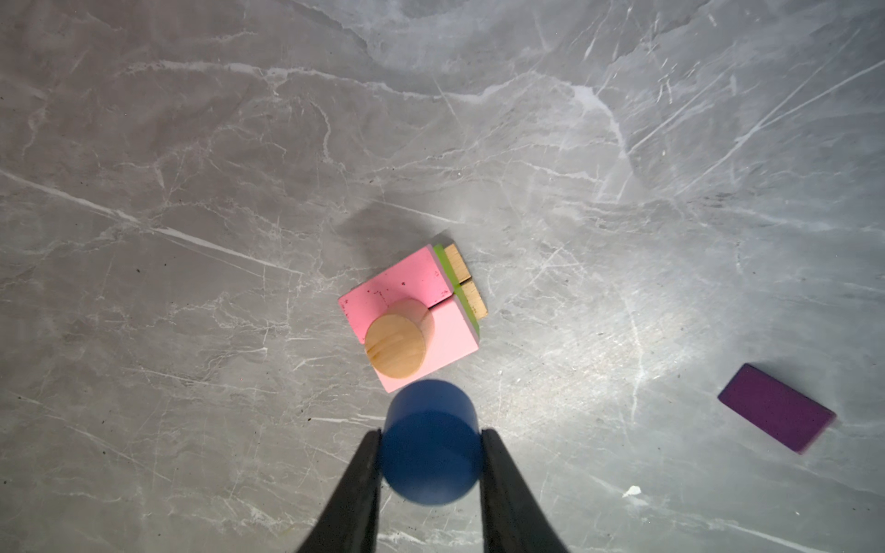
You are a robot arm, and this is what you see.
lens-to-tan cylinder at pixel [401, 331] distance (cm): 14.1
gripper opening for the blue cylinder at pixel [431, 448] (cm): 2.8
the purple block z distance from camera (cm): 18.6
